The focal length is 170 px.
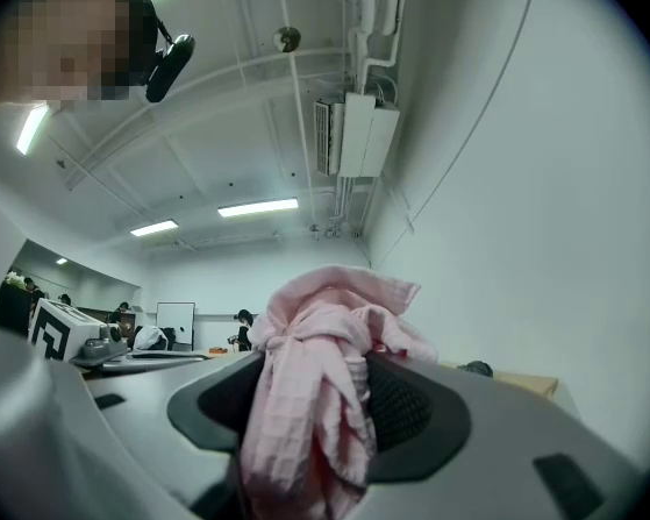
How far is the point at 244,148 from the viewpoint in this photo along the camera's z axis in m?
2.11

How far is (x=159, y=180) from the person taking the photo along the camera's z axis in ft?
7.05

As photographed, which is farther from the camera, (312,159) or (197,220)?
(197,220)

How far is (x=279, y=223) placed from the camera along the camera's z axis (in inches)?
139.53

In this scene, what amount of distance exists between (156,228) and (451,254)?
4.20m

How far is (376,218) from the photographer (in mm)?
3022

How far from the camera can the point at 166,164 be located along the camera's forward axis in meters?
1.95

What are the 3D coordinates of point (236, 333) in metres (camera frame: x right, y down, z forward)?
(-1.809, 1.517, 3.203)

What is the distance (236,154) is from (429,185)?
2.51m

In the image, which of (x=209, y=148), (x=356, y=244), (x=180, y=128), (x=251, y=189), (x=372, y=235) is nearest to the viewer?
(x=180, y=128)

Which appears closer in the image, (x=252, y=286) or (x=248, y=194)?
(x=248, y=194)

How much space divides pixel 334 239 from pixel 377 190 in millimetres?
1514

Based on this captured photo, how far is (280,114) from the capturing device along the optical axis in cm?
178.0

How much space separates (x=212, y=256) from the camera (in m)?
3.67

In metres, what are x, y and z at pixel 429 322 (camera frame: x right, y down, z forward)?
(1.064, 0.627, 1.593)

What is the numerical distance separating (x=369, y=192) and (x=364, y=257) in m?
1.41

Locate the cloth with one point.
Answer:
[316,380]

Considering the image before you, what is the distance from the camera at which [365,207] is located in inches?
119.28
